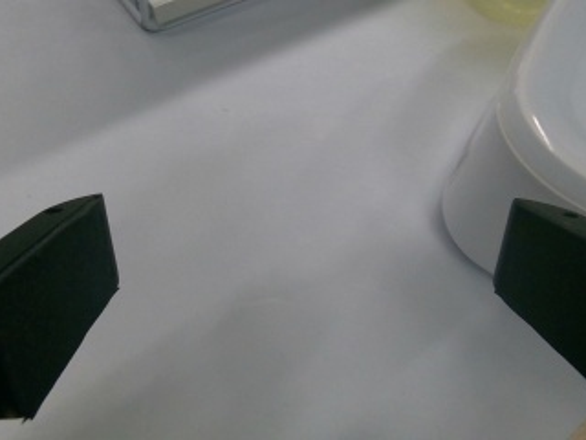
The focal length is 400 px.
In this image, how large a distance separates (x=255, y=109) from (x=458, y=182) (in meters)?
0.095

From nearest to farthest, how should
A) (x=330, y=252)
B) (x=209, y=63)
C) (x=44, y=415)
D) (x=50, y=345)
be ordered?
(x=50, y=345), (x=44, y=415), (x=330, y=252), (x=209, y=63)

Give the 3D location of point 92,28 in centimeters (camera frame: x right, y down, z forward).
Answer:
(-10.4, -10.0, 20.2)

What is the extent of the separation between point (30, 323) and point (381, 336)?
0.107 m

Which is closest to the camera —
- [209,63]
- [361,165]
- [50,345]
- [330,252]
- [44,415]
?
[50,345]

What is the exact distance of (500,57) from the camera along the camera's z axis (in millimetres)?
214

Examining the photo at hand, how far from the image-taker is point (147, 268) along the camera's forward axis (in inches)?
5.59

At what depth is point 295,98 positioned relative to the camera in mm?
188

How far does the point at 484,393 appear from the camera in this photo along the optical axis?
13.1cm

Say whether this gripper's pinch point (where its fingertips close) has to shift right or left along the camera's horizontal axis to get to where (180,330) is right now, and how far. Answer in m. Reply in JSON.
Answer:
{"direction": "left", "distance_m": 0.044}

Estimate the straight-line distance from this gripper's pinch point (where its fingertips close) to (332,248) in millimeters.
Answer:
42

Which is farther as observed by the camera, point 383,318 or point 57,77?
point 57,77

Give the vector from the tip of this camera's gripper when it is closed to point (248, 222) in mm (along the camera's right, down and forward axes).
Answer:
(-23, -1, 42)

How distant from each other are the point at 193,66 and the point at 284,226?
98 millimetres

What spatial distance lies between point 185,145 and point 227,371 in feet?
0.311

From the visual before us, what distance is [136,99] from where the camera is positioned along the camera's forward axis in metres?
0.181

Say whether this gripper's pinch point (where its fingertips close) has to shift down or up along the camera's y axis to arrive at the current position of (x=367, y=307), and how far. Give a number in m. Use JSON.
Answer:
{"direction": "down", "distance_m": 0.029}

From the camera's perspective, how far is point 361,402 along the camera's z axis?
0.126 metres

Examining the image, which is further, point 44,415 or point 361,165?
point 361,165

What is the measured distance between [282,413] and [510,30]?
0.232m

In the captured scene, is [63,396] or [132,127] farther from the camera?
[132,127]

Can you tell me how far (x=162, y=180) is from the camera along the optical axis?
16.1cm

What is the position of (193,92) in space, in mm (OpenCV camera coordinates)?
(-47, -60, 185)

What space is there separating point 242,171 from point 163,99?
5.5 centimetres

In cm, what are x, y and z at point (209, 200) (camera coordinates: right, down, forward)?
(-3.3, -0.8, 15.8)

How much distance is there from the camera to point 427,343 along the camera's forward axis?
137 mm

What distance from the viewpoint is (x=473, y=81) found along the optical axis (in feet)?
0.667
